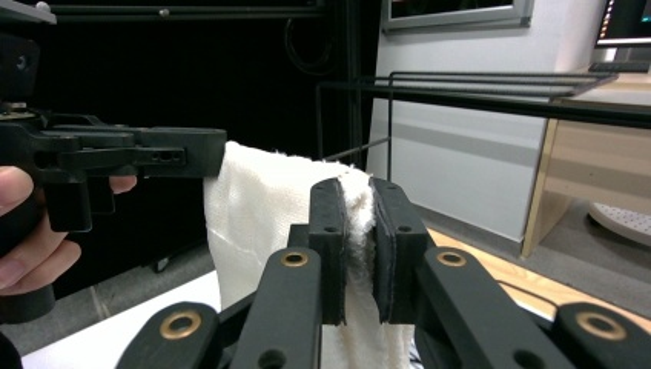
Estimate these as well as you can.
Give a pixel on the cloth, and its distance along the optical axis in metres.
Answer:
[261, 223], 0.158 metres
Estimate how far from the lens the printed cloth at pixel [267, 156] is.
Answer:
I can't tell, because I don't see any printed cloth.
